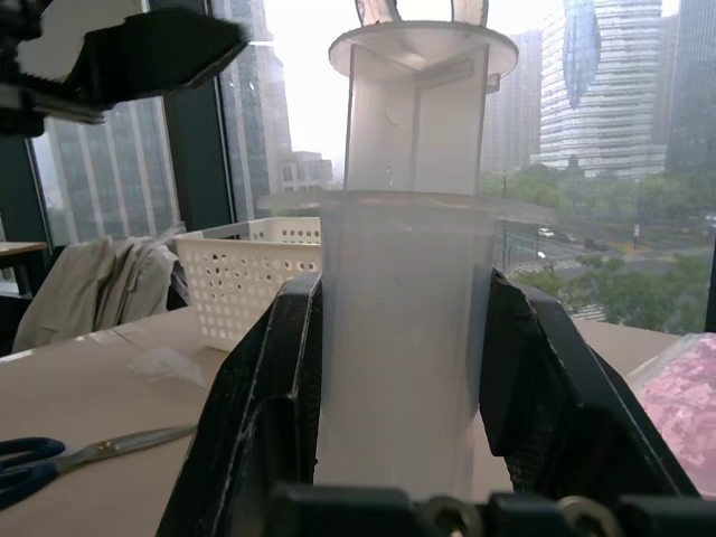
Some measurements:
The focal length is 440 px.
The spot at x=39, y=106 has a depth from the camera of fourteen centimetres.
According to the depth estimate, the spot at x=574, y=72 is seventy-six centimetres from the camera.
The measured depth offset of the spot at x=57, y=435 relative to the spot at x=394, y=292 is twenty-four centimetres.
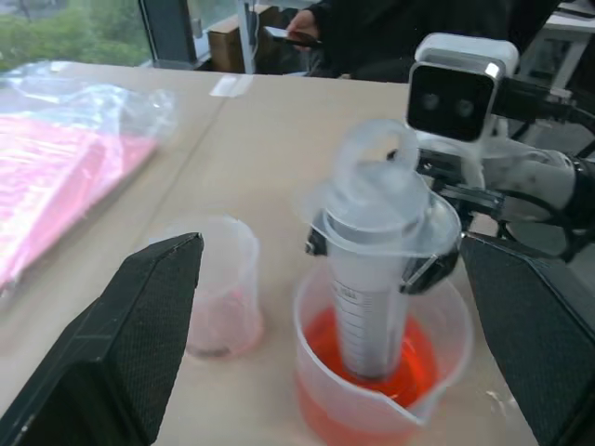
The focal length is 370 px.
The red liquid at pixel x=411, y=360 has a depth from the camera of twenty-three centimetres.
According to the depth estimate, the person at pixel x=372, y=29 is ninety centimetres from the camera.
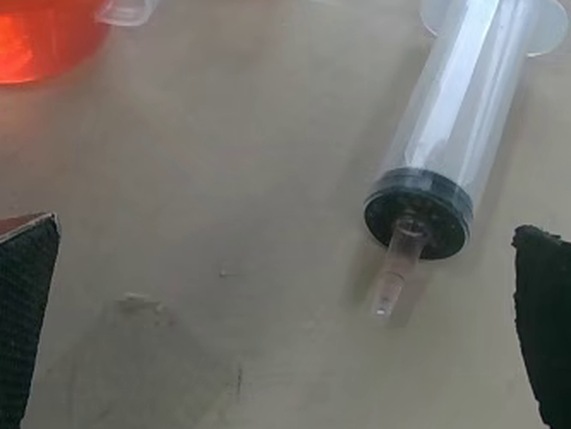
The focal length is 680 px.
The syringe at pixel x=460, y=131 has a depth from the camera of twenty-three centimetres.
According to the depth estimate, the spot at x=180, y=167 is twenty-three centimetres from the camera.
